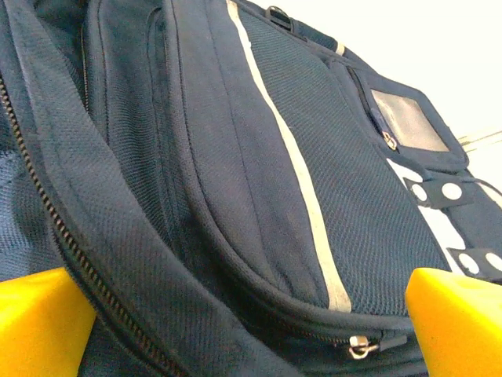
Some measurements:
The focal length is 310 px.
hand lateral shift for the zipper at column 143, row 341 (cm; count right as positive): -2.8
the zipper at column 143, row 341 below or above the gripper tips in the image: below
